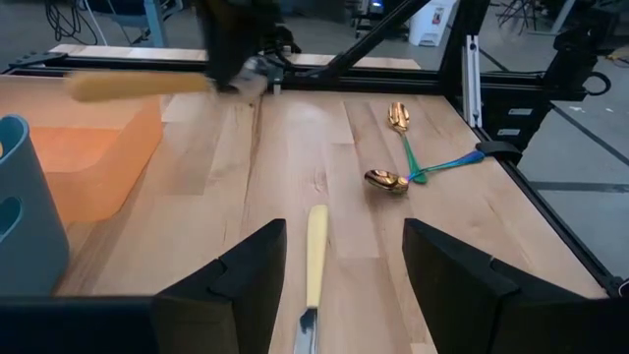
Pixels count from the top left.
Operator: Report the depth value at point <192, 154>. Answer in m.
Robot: 0.395 m
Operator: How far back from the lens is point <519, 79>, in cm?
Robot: 60.9 cm
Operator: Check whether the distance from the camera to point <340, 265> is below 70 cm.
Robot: yes
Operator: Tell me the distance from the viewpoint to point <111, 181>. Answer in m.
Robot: 0.299 m
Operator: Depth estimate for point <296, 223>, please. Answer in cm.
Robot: 32.2 cm
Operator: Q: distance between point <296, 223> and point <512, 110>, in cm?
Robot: 50.1 cm
